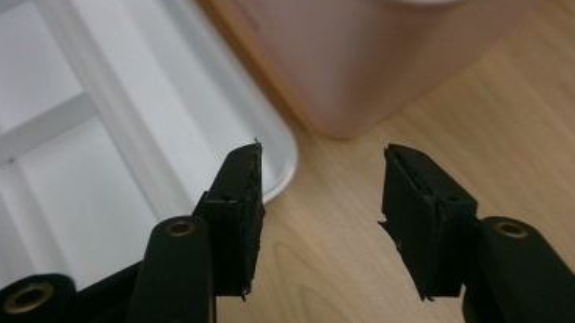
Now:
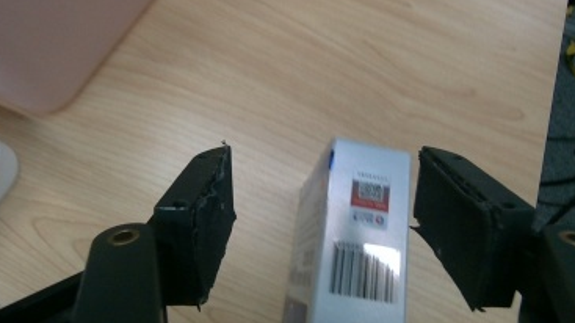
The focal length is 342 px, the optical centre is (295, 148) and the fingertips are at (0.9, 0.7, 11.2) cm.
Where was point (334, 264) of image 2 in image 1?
out of view
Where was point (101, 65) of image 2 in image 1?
[396, 112]
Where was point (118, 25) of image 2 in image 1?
[431, 79]
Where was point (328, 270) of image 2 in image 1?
out of view
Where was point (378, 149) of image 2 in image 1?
out of view
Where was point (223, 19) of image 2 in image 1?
[531, 114]
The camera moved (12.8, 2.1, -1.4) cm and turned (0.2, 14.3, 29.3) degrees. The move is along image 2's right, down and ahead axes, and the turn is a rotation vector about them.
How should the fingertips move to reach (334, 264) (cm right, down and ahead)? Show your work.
Same point in image 1: out of view, so can't triangulate
Estimated depth ≈ 12.9 cm
Right of the camera = (x - centre x) × depth / focal length = (334 - 295) × 12.9 / 342 = 1.5 cm
Down from the camera = (y - centre y) × depth / focal length = (264 - 148) × 12.9 / 342 = 4.4 cm
From the fingertips = (right, down, depth) - fingertips = (1.5, 4.4, 12.9) - (0.9, 0.7, 11.2) = (0.6, 3.7, 1.7) cm
Would the fingertips close on that exact spot? no
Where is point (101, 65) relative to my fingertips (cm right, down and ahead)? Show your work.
Same point in image 1: (396, 112)
Lens distortion: small
With the camera's turn undone = (396, 112) rotated by (-0.2, -14.3, -29.3) degrees = (283, 92)
Shift in x = 283 - 101 = 182 px
Pixels from centre = 283 - 295 = -12 px
Depth = (focal length × move right - pixels from centre × move ahead) / shift = (342 × 12.8 - (-12) × (-1.4)) / 182 = (4377.6 - 16.8) / 182 = 4360.8 / 182 = 24.0 cm
Right of the camera ≈ -13.8 cm
Down from the camera ≈ -5.9 cm
From the fingertips = (right, down, depth) - fingertips = (-13.8, -5.9, 24.0) - (0.9, 0.7, 11.2) = (-14.7, -6.6, 12.8) cm
Would the fingertips close on that exact spot? no
